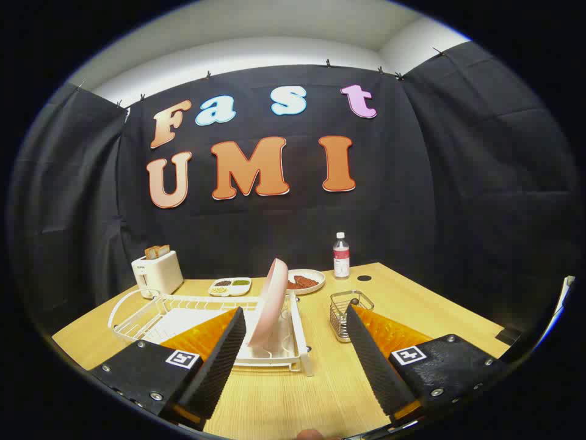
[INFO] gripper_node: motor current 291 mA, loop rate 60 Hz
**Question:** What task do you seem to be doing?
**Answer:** handling a pink dish at a drying rack

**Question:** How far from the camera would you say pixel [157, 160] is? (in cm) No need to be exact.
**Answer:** 77

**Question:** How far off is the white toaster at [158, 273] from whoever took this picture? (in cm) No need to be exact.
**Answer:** 52

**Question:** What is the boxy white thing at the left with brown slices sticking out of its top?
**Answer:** a toaster

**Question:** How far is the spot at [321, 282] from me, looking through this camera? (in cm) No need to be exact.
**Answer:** 64

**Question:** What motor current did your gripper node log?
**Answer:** 291 mA

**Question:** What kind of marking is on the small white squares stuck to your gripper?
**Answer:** black-and-white fiducial marker patterns

